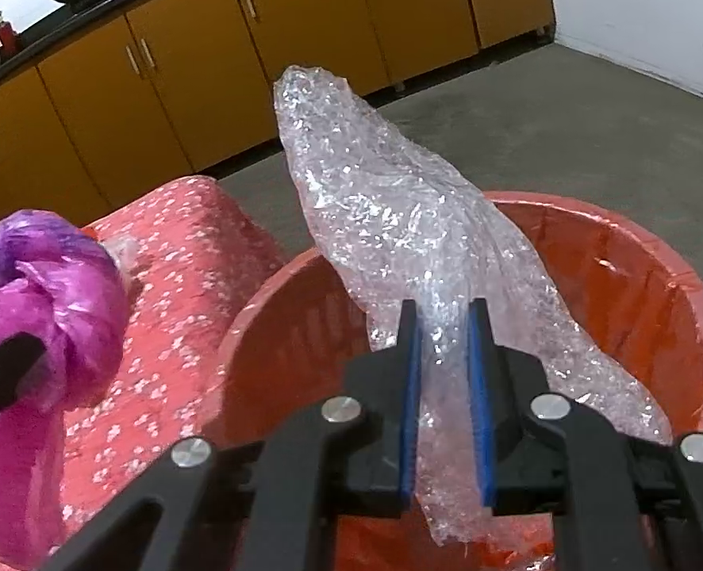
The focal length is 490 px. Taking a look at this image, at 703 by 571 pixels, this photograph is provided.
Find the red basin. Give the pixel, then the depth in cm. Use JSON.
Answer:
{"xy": [701, 312], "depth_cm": 19.7}

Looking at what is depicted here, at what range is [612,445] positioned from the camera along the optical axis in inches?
2.62

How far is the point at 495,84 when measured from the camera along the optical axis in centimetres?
156.6

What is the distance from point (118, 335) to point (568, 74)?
1707 mm

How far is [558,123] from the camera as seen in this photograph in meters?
1.262

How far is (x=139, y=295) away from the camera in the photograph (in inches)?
15.04

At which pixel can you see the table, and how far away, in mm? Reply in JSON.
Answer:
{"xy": [184, 235], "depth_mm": 426}

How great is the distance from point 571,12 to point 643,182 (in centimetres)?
97.4

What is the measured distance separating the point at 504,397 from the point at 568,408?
0.039 feet

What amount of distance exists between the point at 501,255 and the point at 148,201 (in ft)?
1.573

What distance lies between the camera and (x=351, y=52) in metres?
1.568

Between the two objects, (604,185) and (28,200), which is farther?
(28,200)

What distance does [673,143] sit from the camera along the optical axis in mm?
1017

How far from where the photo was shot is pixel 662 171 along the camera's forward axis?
3.167 feet

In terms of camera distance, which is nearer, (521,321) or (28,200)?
(521,321)

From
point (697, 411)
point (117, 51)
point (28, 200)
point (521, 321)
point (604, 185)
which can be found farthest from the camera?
point (28, 200)

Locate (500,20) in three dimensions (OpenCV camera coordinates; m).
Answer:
(0.546, -1.006, 1.594)

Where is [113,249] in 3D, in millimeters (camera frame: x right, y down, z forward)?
(-204, -22, 380)

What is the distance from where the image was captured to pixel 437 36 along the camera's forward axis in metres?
1.593
